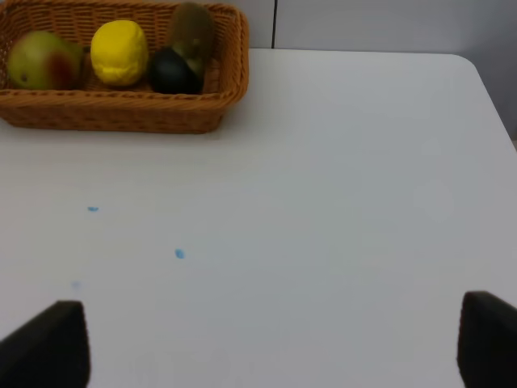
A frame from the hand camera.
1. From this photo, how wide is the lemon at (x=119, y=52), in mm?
Looks like 62 millimeters.
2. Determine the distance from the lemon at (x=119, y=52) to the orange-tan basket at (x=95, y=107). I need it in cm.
~8.7 centimeters
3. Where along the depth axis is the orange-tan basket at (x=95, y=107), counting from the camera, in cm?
It's about 48.4 centimeters away.
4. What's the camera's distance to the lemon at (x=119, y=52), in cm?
53.7 centimeters or so.
